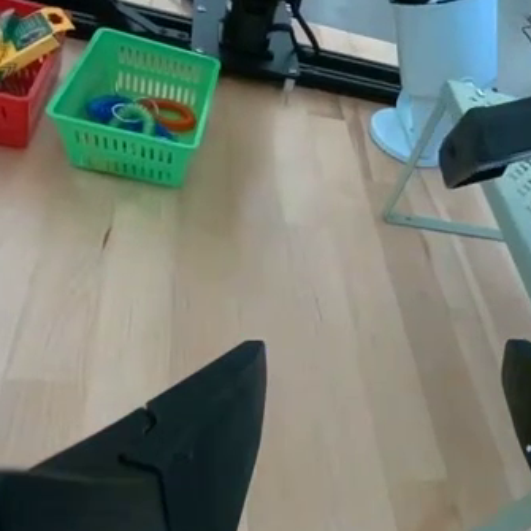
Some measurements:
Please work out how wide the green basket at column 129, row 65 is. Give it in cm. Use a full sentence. The green basket at column 129, row 65 is approximately 13.9 cm in width.
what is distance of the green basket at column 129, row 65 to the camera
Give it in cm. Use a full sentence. Seen from the camera, the green basket at column 129, row 65 lies at a depth of 49.8 cm.
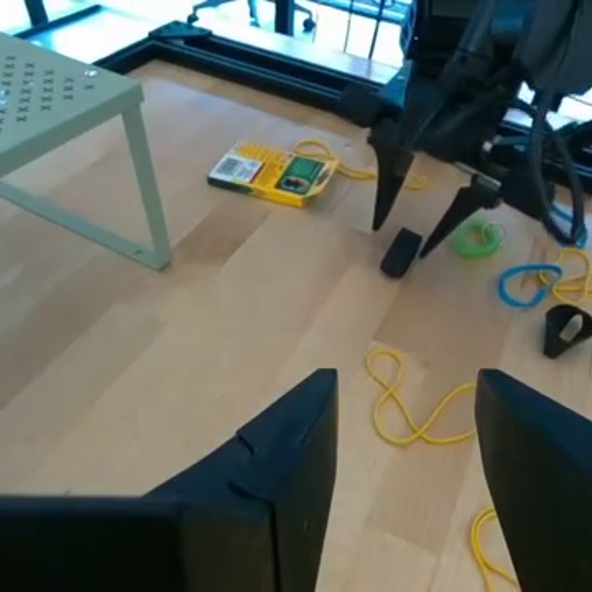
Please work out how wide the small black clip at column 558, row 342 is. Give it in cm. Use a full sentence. The small black clip at column 558, row 342 is approximately 3.4 cm in width.
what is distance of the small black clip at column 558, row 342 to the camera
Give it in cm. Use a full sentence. Seen from the camera, the small black clip at column 558, row 342 lies at a depth of 40.9 cm.
